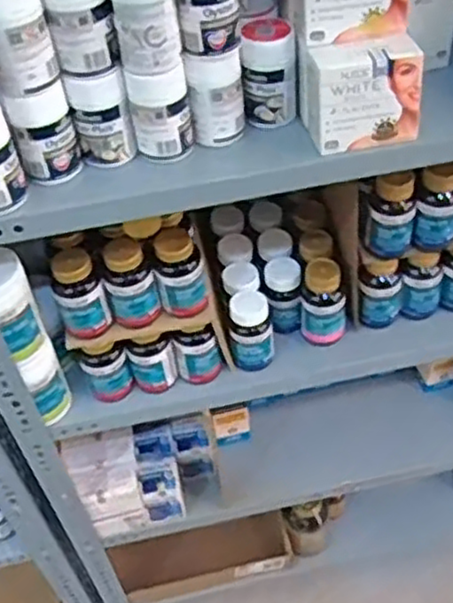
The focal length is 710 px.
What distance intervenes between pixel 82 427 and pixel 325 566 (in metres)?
0.752

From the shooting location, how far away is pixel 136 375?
0.848 meters

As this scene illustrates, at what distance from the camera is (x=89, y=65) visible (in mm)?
573

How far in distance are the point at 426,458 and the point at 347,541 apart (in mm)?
333

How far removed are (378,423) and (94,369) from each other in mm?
557

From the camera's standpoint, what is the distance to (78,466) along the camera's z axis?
1039 millimetres

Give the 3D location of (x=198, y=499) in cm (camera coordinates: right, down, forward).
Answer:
(-4.3, 30.6, 112.9)

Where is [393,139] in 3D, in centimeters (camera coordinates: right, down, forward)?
(15.1, -14.7, 62.9)

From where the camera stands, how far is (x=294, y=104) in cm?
65.8

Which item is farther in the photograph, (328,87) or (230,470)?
(230,470)

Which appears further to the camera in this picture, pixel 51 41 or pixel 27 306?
pixel 27 306

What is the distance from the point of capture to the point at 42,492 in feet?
3.201

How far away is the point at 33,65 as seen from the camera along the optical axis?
555 millimetres

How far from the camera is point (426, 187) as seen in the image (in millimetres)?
774

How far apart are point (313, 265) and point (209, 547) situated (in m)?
0.683

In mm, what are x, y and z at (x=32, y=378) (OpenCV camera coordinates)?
(-211, 83, 787)

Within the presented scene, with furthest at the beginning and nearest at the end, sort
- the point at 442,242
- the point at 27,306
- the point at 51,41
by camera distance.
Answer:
the point at 442,242 > the point at 27,306 > the point at 51,41

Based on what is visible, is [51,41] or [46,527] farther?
[46,527]

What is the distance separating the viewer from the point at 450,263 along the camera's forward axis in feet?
2.847

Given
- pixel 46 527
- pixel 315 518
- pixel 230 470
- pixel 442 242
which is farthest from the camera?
pixel 315 518

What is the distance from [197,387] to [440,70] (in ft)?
1.549

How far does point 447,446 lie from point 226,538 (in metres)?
0.428

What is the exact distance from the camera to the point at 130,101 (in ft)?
1.996
